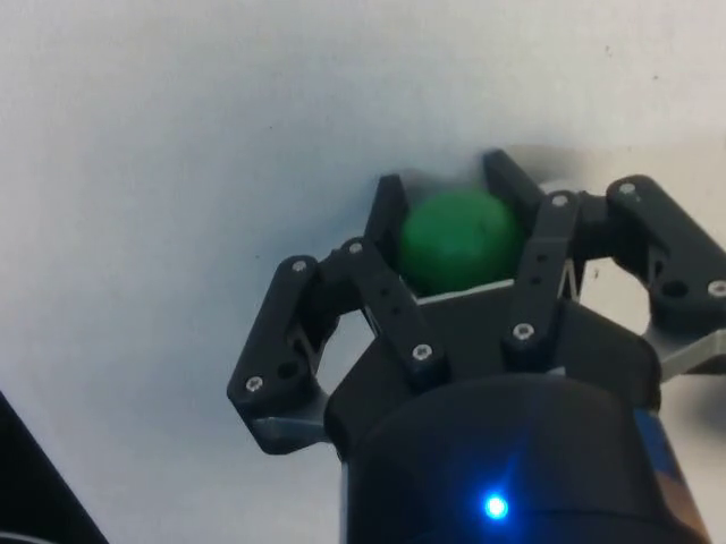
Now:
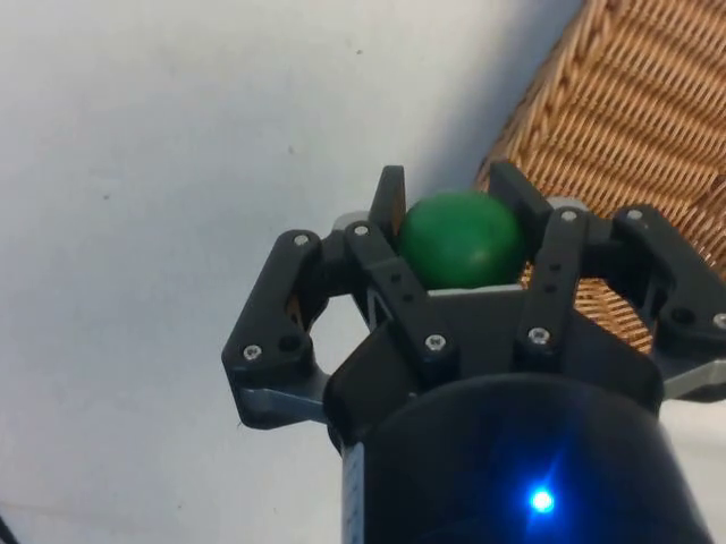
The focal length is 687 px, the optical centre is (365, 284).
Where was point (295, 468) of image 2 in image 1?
out of view
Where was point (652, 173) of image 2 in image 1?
out of view
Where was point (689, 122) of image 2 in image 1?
out of view
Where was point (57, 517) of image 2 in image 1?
out of view
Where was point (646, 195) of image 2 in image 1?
out of view
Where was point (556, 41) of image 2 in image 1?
out of view
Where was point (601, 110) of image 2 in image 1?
out of view
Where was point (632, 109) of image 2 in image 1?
out of view
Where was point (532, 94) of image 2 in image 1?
out of view
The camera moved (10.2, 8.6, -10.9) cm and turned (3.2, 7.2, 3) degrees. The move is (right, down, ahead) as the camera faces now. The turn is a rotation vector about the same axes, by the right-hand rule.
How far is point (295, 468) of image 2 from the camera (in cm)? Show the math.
Match in image 1: out of view, so can't triangulate
Estimated depth ~ 59.9 cm
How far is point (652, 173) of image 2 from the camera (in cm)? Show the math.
Match in image 1: out of view, so can't triangulate
Estimated depth ~ 41.4 cm
